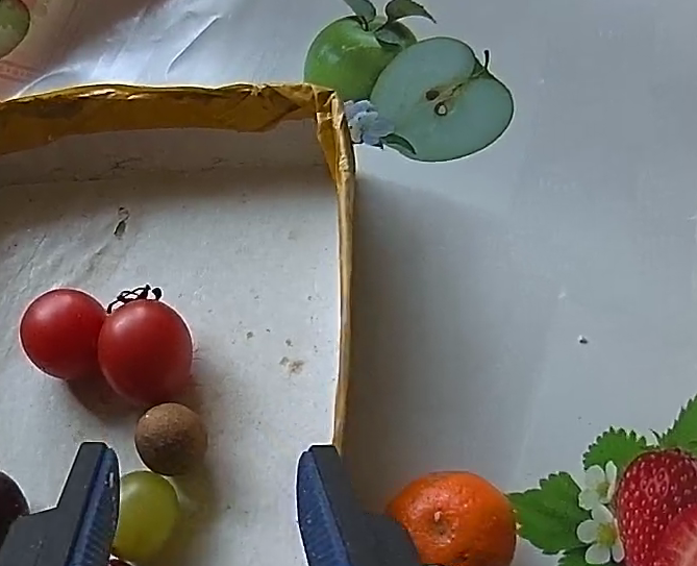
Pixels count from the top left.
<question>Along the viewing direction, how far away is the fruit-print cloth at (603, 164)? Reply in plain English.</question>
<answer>It's 23 centimetres away.</answer>
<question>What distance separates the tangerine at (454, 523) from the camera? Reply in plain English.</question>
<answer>15 centimetres, roughly.</answer>
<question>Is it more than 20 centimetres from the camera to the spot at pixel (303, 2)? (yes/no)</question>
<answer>yes</answer>
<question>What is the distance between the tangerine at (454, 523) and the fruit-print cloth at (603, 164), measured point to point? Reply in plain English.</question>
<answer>I get 15 centimetres.</answer>
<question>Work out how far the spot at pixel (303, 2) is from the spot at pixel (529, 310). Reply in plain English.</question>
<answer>Straight line: 18 centimetres.</answer>
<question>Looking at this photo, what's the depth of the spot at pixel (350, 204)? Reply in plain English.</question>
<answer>I'd estimate 19 centimetres.</answer>
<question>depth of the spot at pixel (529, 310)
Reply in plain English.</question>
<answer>Its depth is about 21 centimetres.</answer>
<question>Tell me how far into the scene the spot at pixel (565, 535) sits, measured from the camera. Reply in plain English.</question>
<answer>Its depth is about 17 centimetres.</answer>
